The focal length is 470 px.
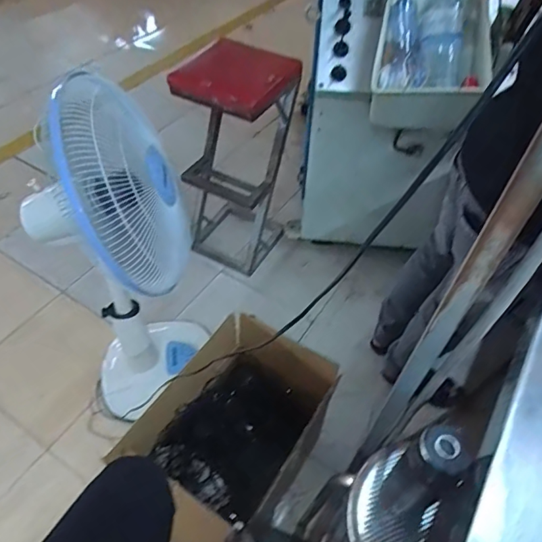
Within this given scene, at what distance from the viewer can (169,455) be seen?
42.64 inches

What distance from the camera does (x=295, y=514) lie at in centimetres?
125.5

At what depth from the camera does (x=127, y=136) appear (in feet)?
2.676

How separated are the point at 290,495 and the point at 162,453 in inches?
16.17

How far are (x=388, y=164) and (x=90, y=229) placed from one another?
2.953 feet

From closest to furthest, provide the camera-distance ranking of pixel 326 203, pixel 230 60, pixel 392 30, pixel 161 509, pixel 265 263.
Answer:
pixel 161 509
pixel 392 30
pixel 230 60
pixel 326 203
pixel 265 263

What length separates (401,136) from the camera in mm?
1316

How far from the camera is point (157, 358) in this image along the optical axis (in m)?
1.433

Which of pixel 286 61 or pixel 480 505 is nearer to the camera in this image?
pixel 480 505

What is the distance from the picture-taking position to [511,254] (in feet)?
1.586

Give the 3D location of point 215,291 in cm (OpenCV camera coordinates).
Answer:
(-20.2, 7.6, 171.4)

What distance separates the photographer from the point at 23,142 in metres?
2.100

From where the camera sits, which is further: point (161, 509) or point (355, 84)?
point (355, 84)

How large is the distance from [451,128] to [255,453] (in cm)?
98.8

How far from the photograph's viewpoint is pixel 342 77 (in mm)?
1221

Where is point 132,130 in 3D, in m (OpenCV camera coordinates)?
(-0.247, -0.252, 0.834)

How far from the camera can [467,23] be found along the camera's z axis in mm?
1069

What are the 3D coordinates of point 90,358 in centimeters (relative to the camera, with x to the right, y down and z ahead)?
(-56.8, 27.6, 147.0)

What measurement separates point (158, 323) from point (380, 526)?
3.326ft

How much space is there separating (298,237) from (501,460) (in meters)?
1.257

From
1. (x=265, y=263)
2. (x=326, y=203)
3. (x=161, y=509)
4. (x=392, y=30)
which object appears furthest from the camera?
(x=265, y=263)

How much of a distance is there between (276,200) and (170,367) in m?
0.844
